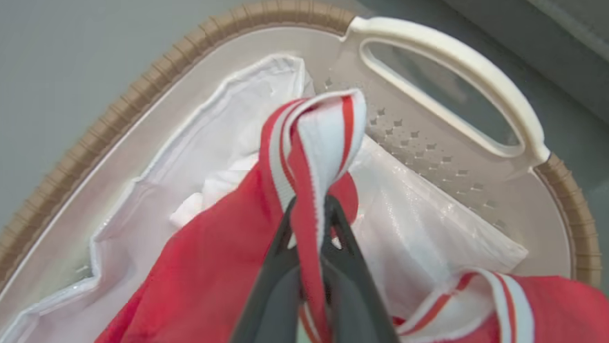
- how far away is the spot at pixel (x=69, y=283) from the camera in this shot
- around 6.4 inches
- What's the camera's distance to the liner at (x=436, y=226)?
- around 8.6 inches
- distance camera the spot at pixel (x=99, y=77)
- around 11.7 inches
- how far away is the spot at pixel (x=581, y=39) from the camera in this shot
- around 8.8 inches
- From the camera, how far is the spot at pixel (x=10, y=169)?
- around 10.9 inches
- Checking: how far is the spot at pixel (x=209, y=88) from the liner at (x=436, y=226)?
- around 6.4 inches
- What distance is the spot at pixel (x=252, y=12) from the camera at?
- around 6.4 inches
- What's the depth of the spot at pixel (x=209, y=88) in this frame?
- around 7.1 inches
